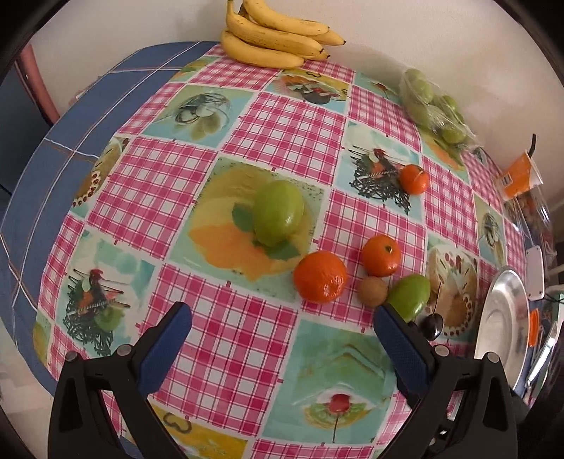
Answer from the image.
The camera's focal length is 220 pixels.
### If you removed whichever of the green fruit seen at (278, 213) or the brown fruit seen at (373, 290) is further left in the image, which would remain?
the brown fruit

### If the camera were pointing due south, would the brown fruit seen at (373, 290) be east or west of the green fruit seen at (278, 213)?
west

